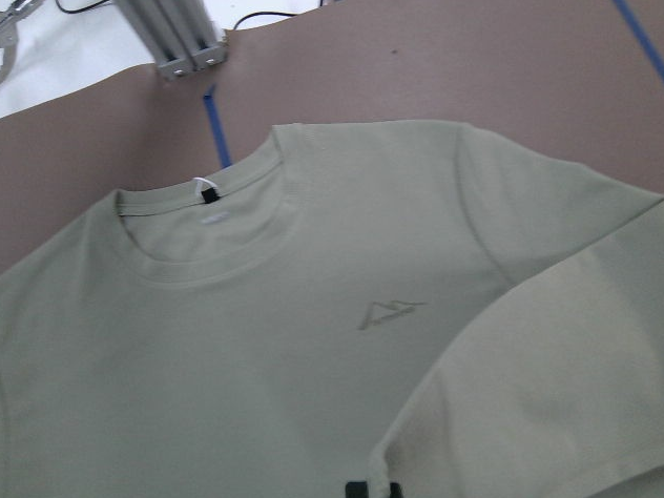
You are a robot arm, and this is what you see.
So how far away from us is the point at (95, 85) in this picture? [centimeters]
Answer:
Around 49.3 centimeters.
Tell me by how much the point at (41, 236) is farther from the camera than the point at (636, 340). [centimeters]
Answer:
Around 8.6 centimeters.
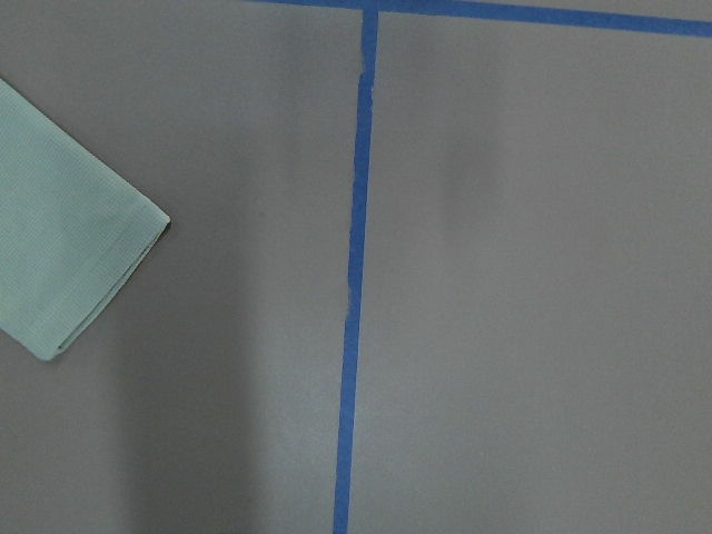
So how far away from us is the point at (363, 62) in this picture? [centimeters]
Answer:
Around 33.0 centimeters.
